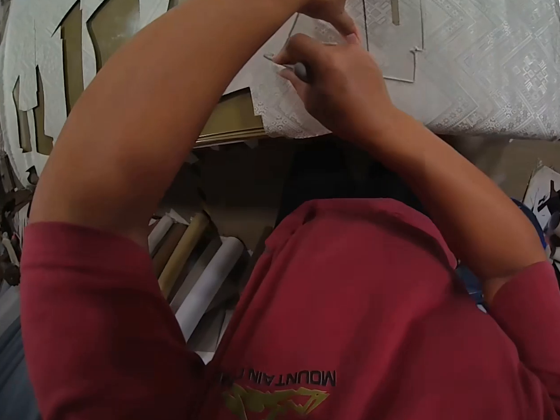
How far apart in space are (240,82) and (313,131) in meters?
0.118

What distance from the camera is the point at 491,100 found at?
0.237 meters

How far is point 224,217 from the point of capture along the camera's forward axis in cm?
160.6

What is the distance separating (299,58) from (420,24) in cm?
16.3

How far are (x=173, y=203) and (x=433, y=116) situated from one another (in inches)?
65.45

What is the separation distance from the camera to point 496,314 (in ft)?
0.610

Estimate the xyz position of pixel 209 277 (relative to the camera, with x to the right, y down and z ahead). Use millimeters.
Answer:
(-396, 367, 1457)

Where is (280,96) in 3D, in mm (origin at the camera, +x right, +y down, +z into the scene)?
(-2, -142, 323)

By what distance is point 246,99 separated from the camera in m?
0.338

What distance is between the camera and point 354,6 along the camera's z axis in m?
0.245

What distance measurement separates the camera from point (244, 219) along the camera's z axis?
1.604 m

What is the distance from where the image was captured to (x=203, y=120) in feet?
0.549

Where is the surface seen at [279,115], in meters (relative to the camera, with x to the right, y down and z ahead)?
(-0.003, -0.119, 0.333)

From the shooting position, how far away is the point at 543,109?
8.19 inches

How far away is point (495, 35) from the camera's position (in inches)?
7.91

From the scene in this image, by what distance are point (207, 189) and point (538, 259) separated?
4.943 feet
